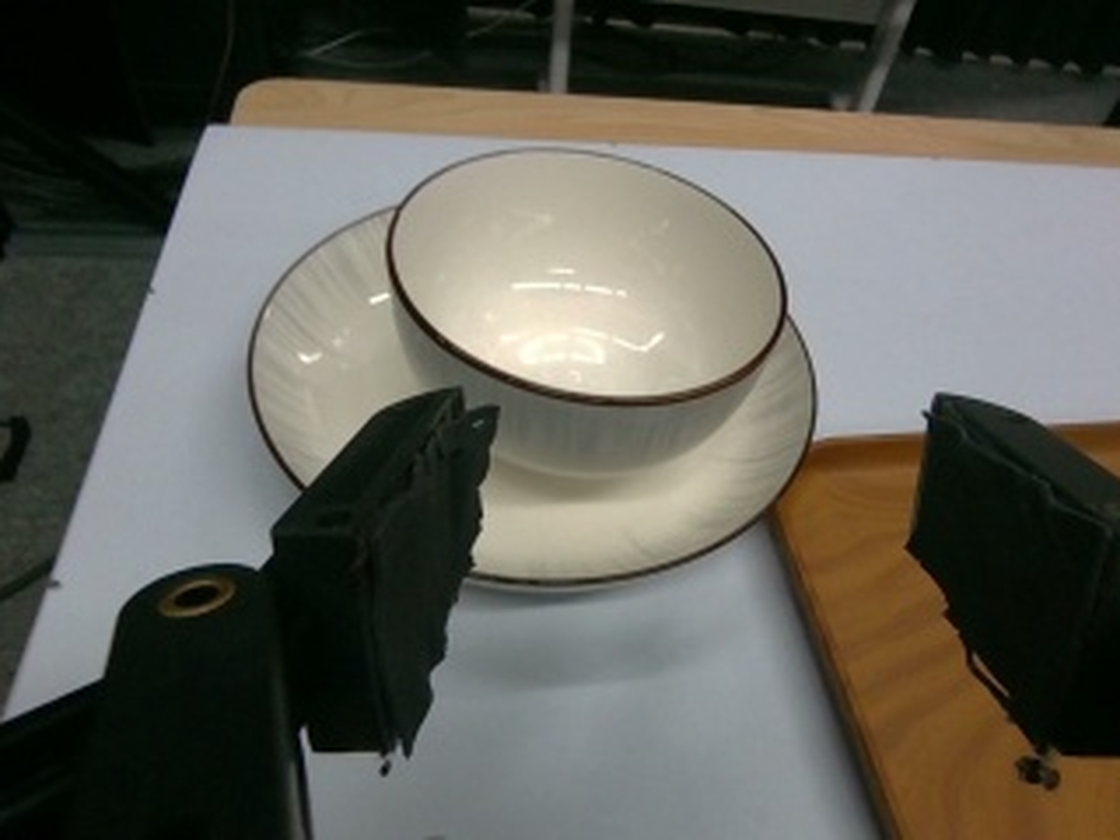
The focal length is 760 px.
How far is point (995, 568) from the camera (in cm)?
8.4
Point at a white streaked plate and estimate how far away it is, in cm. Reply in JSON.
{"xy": [579, 533], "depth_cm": 22.9}
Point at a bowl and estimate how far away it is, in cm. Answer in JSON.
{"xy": [586, 281], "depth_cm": 26.8}
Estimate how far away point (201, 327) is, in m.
0.276
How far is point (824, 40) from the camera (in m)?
2.086
